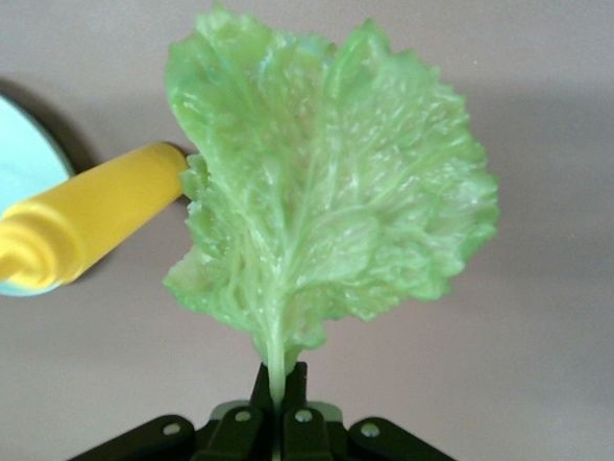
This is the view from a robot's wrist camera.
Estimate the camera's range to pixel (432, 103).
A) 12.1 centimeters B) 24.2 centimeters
A
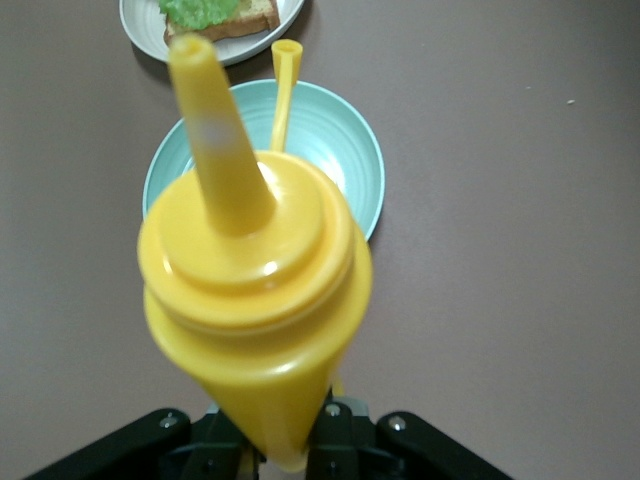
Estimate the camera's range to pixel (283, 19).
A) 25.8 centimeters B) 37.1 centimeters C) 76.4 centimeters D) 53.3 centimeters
B
